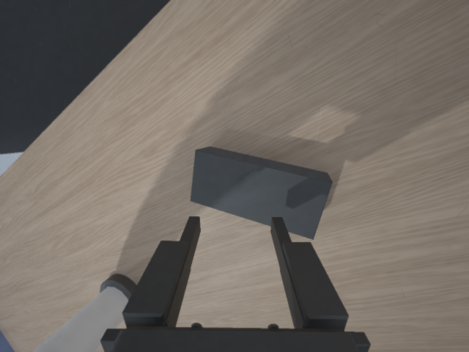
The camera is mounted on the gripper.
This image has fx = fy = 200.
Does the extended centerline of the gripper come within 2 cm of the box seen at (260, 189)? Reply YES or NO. NO
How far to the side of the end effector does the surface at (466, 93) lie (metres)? right 0.196 m
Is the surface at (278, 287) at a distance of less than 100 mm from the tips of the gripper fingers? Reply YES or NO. NO
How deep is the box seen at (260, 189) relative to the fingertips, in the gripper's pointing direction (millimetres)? 31 mm
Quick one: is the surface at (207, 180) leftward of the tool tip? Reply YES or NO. YES
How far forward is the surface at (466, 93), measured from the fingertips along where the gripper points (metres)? 0.028 m
